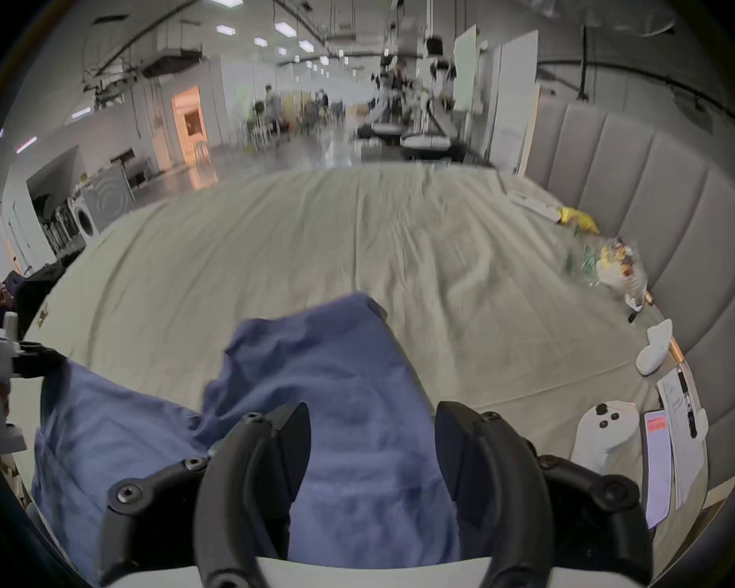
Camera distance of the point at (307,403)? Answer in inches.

Roughly 7.5 inches from the viewpoint.

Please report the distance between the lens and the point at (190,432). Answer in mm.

Maybe 161 millimeters.

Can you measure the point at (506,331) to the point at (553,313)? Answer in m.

About 0.089 meters, straight-line.

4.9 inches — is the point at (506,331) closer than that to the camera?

no

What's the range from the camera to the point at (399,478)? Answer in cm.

Roughly 14.3 centimeters from the viewpoint.

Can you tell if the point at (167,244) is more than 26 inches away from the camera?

no

